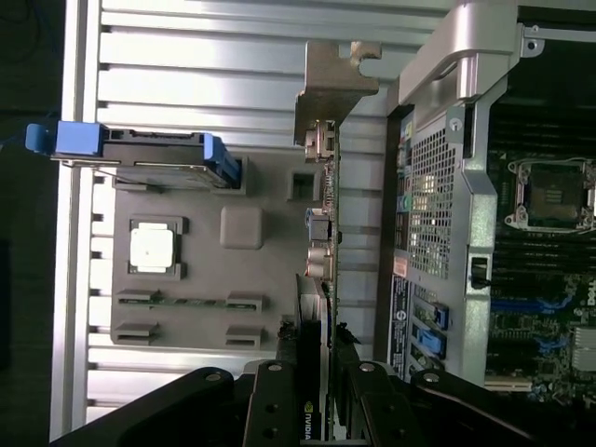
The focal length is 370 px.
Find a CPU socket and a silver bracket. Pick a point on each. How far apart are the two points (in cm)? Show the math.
CPU socket: pixel (555, 196), depth ≈ 37.9 cm
Silver bracket: pixel (336, 86), depth ≈ 11.6 cm
Offset across the image ≈ 25.7 cm
Depth offset = 37.9 - 11.6 = 26.3 cm
Straight-line distance = √(offset across the image² + depth offset²) = √(25.7² + 26.3²) = 36.8 cm
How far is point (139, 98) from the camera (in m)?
0.387
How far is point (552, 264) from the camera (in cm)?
38.0
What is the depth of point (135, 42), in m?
0.386
